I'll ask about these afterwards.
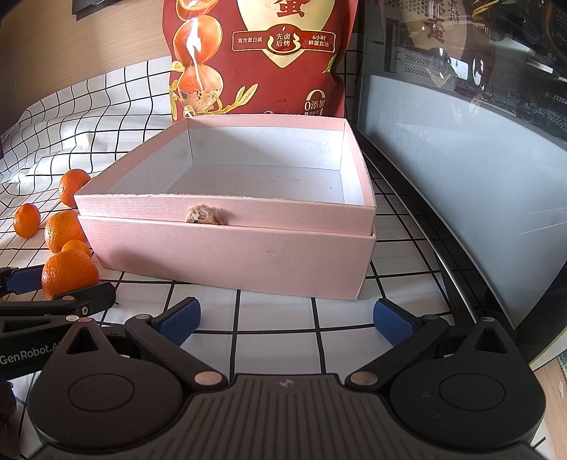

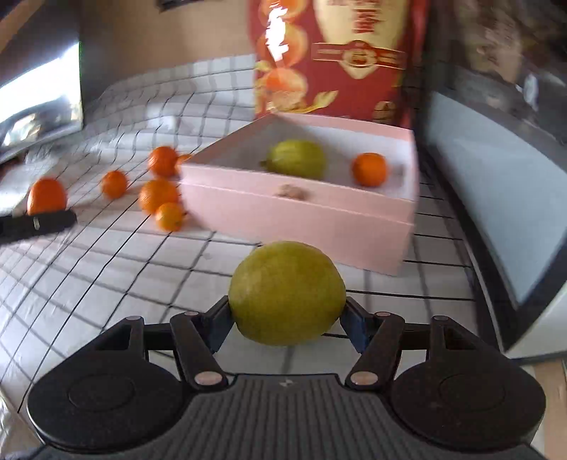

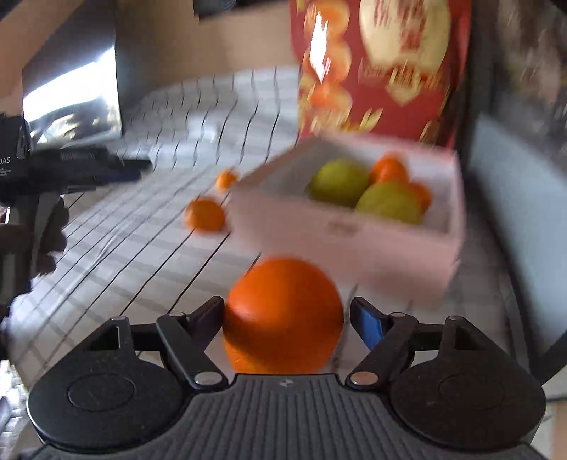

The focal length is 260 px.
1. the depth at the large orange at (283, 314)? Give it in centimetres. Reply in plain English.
It's roughly 10.3 centimeters from the lens.
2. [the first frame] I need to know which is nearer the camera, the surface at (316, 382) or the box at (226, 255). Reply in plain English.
The surface at (316, 382) is closer.
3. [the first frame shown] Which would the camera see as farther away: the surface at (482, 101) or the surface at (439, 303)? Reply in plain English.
The surface at (439, 303).
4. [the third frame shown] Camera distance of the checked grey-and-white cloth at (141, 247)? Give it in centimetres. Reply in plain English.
Somewhere near 28.3 centimeters.
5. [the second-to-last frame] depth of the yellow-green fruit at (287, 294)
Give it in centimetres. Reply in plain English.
I'd estimate 10.7 centimeters.
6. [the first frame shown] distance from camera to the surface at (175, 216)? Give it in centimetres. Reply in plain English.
13.8 centimeters or so.
